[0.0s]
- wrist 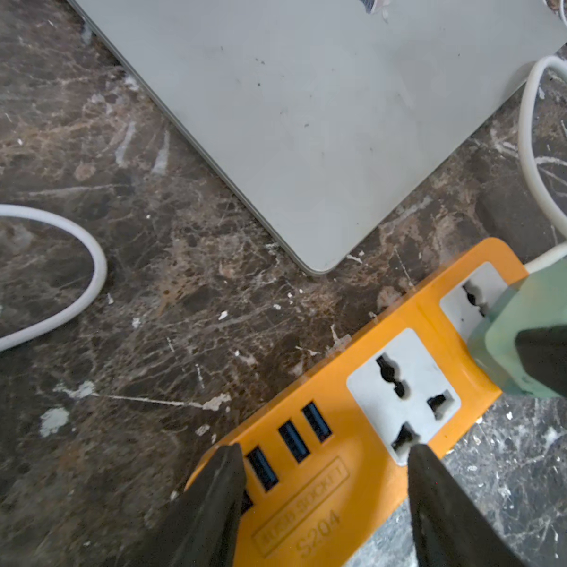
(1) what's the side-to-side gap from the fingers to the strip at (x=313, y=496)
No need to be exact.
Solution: 2 mm left
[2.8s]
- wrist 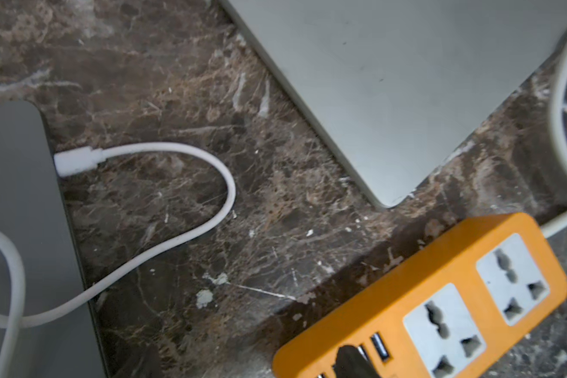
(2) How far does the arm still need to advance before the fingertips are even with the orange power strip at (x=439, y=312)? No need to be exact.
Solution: 39 mm
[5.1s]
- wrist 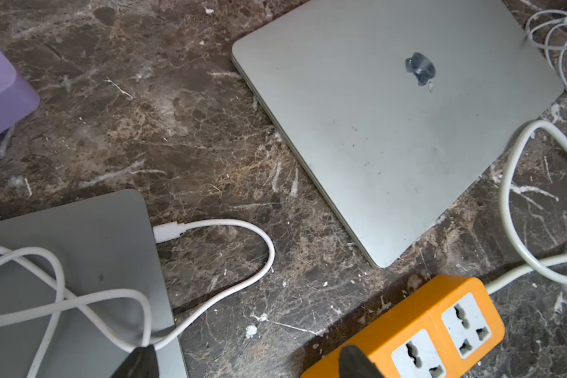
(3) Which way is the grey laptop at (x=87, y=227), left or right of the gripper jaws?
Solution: left
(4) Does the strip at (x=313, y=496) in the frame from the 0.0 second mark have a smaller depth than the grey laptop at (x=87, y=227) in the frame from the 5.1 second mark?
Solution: yes
